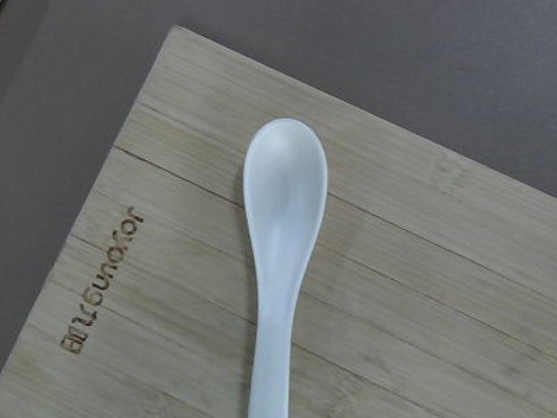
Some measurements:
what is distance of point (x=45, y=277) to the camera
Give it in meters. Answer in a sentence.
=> The depth of point (x=45, y=277) is 0.31 meters.
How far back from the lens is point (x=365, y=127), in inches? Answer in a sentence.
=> Point (x=365, y=127) lies at roughly 11 inches from the camera.
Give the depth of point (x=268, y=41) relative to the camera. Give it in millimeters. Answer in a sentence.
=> In camera coordinates, point (x=268, y=41) has a depth of 312 millimeters.
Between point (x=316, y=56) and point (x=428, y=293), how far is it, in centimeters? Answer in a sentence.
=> Point (x=428, y=293) and point (x=316, y=56) are 12 centimeters apart.
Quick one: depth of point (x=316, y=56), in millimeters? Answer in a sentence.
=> From the lens, point (x=316, y=56) is about 309 millimeters away.
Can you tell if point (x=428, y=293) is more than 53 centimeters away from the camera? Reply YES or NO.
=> NO
